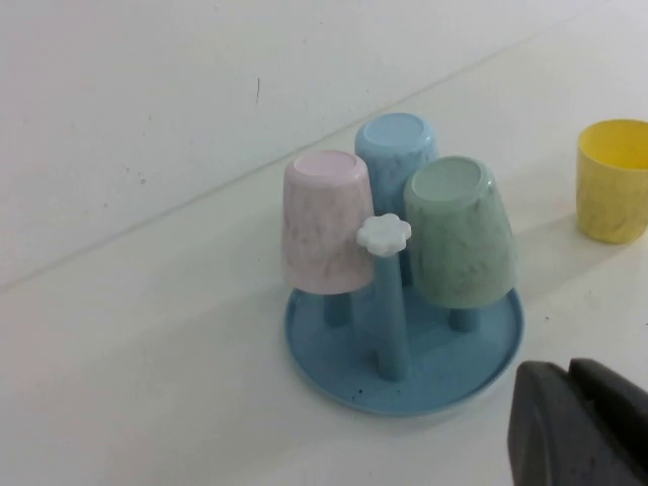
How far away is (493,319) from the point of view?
19.06 inches

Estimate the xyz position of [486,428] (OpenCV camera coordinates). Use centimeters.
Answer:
(11.4, 12.2, 42.1)

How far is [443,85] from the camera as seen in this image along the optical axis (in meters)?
0.76

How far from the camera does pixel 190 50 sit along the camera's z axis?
0.56 metres

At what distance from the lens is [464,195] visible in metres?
0.39

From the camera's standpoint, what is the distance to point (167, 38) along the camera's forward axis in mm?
547

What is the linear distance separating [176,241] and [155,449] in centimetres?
22.6

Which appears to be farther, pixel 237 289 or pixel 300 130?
pixel 300 130

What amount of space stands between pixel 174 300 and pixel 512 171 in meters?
0.35

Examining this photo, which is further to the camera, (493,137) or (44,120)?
(493,137)

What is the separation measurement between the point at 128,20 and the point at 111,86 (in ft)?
0.19

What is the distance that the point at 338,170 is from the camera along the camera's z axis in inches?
16.37

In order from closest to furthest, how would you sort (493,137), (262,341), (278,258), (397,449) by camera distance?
(397,449), (262,341), (278,258), (493,137)

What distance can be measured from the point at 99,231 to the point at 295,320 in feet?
0.77

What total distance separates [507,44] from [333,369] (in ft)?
1.81

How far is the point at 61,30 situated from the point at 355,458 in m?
0.40

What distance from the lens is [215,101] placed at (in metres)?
0.61

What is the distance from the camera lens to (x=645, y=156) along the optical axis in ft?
1.74

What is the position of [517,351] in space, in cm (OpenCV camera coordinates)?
(14.8, 7.5, 46.0)

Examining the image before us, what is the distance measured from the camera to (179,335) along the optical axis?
517 millimetres

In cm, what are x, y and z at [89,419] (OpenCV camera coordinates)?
(-17.4, 12.8, 46.6)

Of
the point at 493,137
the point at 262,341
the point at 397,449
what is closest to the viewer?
the point at 397,449

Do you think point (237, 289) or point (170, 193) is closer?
point (237, 289)
